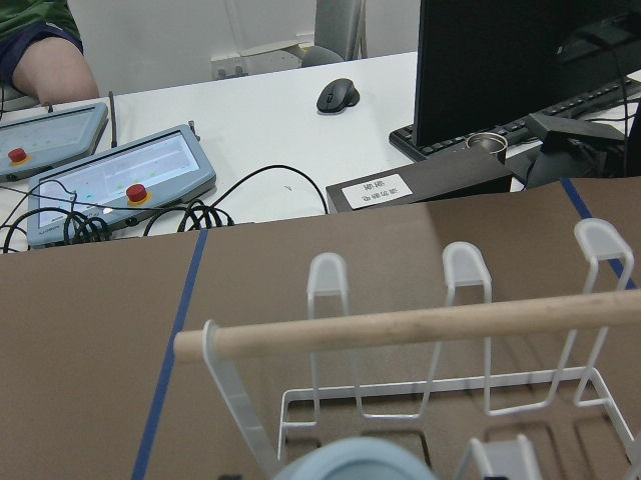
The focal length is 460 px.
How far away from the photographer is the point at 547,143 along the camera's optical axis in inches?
25.39

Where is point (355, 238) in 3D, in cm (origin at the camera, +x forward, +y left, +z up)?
(48.3, -3.5, 0.0)

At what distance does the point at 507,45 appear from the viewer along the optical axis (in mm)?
483

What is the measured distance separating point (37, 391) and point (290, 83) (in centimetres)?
82.4

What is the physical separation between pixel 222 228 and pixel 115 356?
17.7 centimetres

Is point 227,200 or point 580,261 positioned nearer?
point 580,261

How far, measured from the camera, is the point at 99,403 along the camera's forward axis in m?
0.379

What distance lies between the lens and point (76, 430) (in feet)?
1.193

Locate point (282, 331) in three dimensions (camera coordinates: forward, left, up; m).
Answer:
(0.192, 0.016, -0.039)

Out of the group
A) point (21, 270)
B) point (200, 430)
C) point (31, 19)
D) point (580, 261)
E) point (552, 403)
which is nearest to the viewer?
point (552, 403)

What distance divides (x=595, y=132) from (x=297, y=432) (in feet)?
1.948

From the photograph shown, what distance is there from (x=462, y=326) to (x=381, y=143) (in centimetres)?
65.9

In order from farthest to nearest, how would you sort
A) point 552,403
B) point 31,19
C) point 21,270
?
point 31,19, point 21,270, point 552,403

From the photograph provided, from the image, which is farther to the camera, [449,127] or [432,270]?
[449,127]

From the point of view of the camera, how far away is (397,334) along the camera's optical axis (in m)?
0.184

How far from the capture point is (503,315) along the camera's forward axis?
0.182 m

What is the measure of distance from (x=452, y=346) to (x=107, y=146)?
0.829 meters

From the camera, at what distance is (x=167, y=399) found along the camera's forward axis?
37.3cm

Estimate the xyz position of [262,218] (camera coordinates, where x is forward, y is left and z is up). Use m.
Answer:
(0.700, 0.089, 0.030)

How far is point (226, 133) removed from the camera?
35.94 inches

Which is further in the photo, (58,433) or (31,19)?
(31,19)

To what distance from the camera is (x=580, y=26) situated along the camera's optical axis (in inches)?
19.92

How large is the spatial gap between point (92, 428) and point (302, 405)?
0.551 ft
